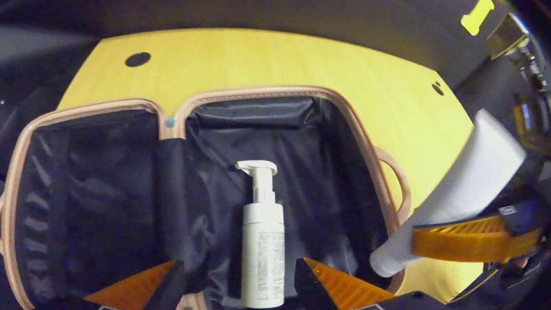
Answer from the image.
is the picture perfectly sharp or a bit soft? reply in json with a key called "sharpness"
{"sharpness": "a bit soft"}
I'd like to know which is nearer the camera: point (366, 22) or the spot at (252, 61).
the spot at (252, 61)
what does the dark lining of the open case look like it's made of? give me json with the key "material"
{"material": "fabric"}
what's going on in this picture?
a white pump bottle lies in an open, dark-lined case on a yellowish surface, with orange gripper fingers at the bottom and another gripper holding a white tube-like object on the right.
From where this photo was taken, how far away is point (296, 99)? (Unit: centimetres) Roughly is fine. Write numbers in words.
thirty centimetres
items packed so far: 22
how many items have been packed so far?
22 items
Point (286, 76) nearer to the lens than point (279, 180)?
no
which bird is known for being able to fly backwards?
the hummingbird
